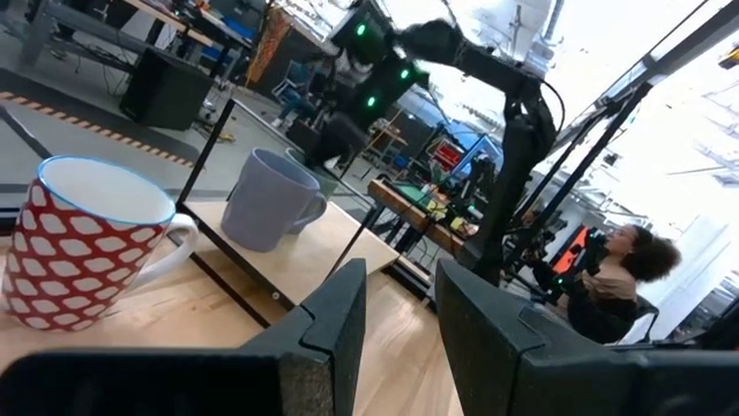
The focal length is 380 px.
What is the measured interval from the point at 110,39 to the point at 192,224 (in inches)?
147.20

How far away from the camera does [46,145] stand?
2002mm

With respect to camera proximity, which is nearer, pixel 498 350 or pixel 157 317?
pixel 498 350

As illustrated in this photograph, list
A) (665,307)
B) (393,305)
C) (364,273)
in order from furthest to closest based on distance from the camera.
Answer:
(665,307), (393,305), (364,273)

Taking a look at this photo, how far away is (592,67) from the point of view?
3648 mm

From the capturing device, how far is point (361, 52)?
49.4 cm

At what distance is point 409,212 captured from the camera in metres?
1.70

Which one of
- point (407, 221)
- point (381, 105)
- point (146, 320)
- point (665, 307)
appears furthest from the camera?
point (665, 307)

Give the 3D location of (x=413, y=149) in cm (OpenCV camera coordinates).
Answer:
(47.5, -70.1, 424.7)

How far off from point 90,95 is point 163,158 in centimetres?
91.0

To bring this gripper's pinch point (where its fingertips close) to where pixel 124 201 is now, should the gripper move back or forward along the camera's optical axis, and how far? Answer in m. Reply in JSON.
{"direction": "forward", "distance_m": 0.158}

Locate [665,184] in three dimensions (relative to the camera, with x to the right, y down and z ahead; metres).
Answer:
(3.093, -0.286, 3.897)

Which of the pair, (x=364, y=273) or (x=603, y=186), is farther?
(x=603, y=186)

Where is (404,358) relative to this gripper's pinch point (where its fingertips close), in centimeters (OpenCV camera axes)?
(3.5, 18.5, 40.7)

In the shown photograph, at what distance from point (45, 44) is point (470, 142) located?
3.90 metres

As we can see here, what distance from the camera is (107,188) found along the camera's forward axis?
0.27m

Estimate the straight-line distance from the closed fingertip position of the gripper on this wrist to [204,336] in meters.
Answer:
0.30

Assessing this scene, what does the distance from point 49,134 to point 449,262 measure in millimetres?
2758

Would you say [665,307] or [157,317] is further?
[665,307]

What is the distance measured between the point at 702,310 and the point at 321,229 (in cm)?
399.6

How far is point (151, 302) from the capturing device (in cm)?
33.9

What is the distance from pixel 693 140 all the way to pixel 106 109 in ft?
17.07

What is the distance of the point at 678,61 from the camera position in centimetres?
218.3

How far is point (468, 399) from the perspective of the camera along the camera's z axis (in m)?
0.08

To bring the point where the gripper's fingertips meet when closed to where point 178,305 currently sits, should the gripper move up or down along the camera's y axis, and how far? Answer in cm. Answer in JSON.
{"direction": "down", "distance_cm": 7.1}

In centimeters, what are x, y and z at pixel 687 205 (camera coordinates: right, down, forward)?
(322.7, -6.6, 378.2)

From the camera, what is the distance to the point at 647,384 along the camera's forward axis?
0.120ft
